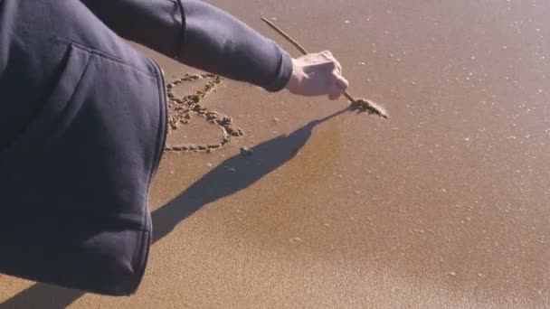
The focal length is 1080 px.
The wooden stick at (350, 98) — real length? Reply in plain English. Roughly 29 centimetres.
